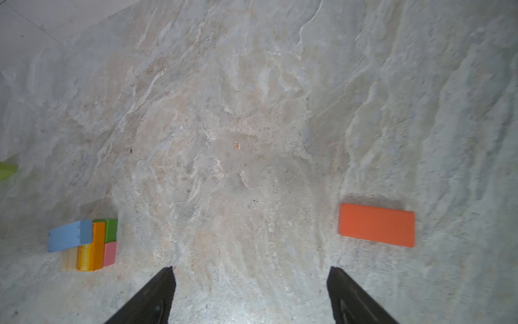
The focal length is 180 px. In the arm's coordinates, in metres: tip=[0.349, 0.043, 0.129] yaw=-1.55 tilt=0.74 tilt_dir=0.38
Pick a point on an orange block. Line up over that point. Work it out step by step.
Orange block: pixel (376, 224)
Spot straight below the gripper: (280, 244)
Error right in the image ≈ 0.093 m
Error up in the image ≈ 0.021 m
Image right, in the arm's axes = (cos(yaw), sin(yaw)) = (cos(-1.55), sin(-1.55)) = (0.021, -1.000)
Image up, in the arm's axes = (-sin(yaw), cos(yaw)) = (1.000, 0.021)
Move = error right × image right + error up × image up = 0.093 × (0.021, -1.000) + 0.021 × (1.000, 0.021) = (0.023, -0.093) m
Goal = tip + move = (0.349, 0.043) + (0.023, -0.093) = (0.372, -0.050) m
Length of the move = √(0.023² + (-0.093)²) = 0.096 m
Lined up already (within 0.02 m)? 0.096 ≥ 0.02, so no
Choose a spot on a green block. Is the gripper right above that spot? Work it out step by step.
Green block: pixel (110, 238)
Spot straight below the gripper: (280, 244)
Error right in the image ≈ -0.243 m
Error up in the image ≈ 0.003 m
Image right, in the arm's axes = (cos(yaw), sin(yaw)) = (cos(-1.55), sin(-1.55)) = (0.021, -1.000)
Image up, in the arm's axes = (-sin(yaw), cos(yaw)) = (1.000, 0.021)
Move = error right × image right + error up × image up = -0.243 × (0.021, -1.000) + 0.003 × (1.000, 0.021) = (-0.002, 0.243) m
Goal = tip + move = (0.349, 0.043) + (-0.002, 0.243) = (0.347, 0.286) m
Length of the move = √((-0.002)² + 0.243²) = 0.243 m
Lined up (within 0.02 m)? 0.243 ≥ 0.02, so no
